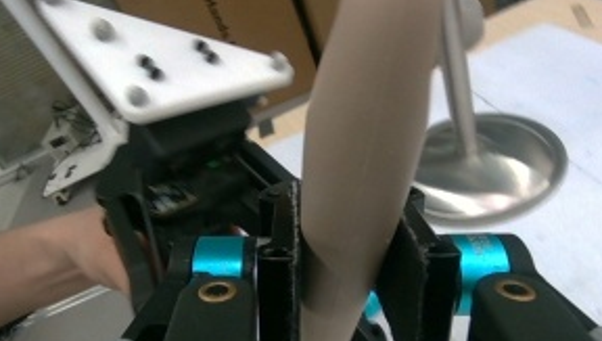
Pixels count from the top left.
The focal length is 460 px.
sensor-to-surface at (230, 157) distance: 20.5 centimetres
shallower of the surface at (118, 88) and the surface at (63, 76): the surface at (118, 88)
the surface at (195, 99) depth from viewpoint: 17.0 centimetres
